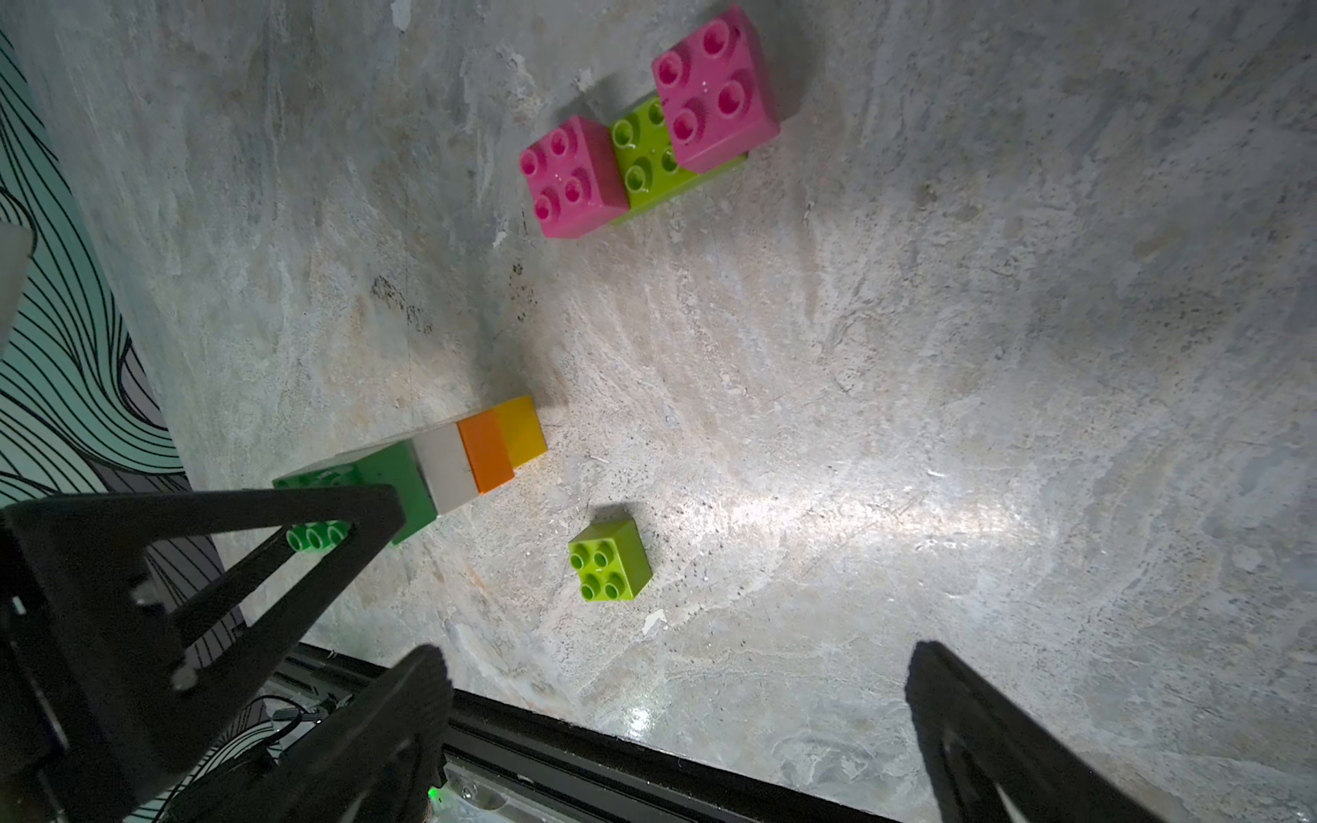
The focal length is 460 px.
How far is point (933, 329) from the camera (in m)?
0.16
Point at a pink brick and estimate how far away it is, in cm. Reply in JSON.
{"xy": [569, 164], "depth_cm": 17.4}
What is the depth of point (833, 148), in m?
0.16
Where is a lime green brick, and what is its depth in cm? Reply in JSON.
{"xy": [610, 561], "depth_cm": 22.5}
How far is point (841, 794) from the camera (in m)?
0.22
